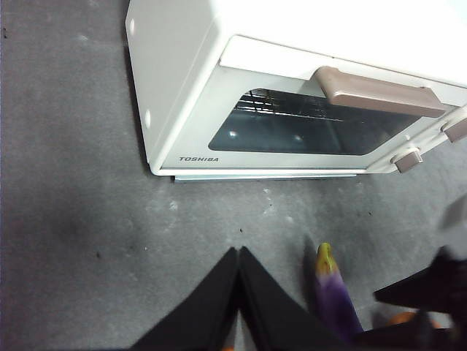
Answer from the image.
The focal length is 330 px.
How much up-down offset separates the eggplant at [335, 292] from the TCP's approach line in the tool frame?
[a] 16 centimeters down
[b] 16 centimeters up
[a]
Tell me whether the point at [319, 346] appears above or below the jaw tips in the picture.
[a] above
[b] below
[b]
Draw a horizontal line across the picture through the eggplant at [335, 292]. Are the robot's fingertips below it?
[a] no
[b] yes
[a]
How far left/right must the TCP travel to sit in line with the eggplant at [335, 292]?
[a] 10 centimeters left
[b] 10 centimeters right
[b]
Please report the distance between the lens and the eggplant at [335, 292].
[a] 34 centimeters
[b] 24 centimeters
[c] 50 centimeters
[a]
